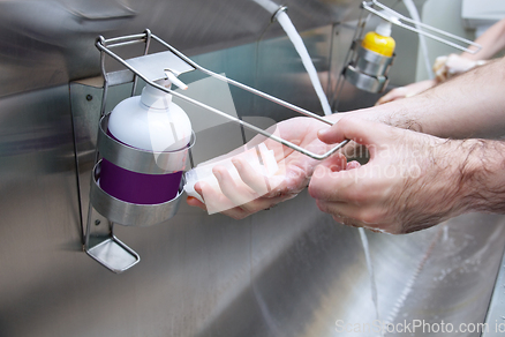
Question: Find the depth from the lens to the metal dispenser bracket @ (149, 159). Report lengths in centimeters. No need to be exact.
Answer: It's roughly 53 cm from the lens.

